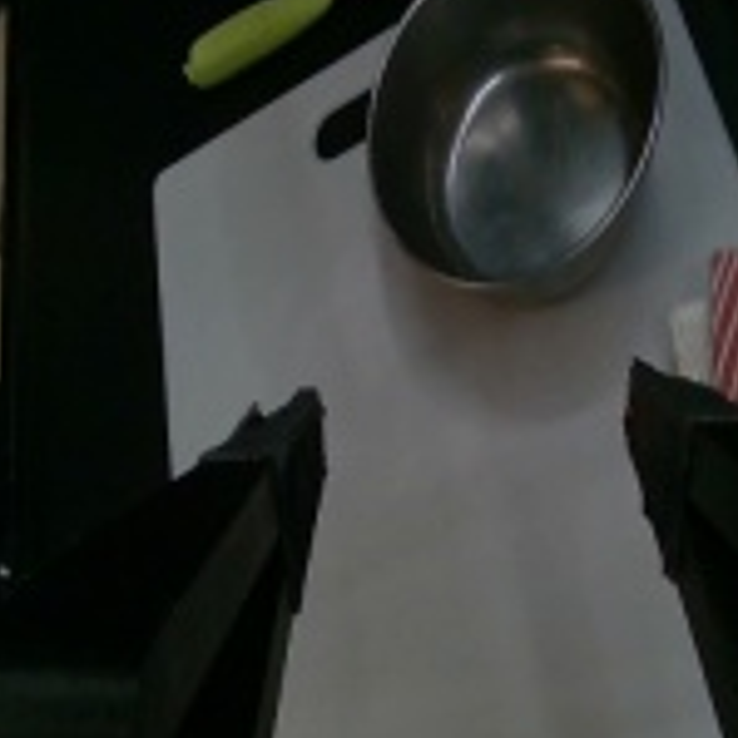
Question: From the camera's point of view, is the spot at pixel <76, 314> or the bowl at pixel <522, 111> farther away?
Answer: The spot at pixel <76, 314>.

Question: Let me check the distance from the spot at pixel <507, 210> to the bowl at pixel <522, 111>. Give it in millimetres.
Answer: 38 millimeters.

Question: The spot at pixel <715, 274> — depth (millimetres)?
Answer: 264 millimeters.

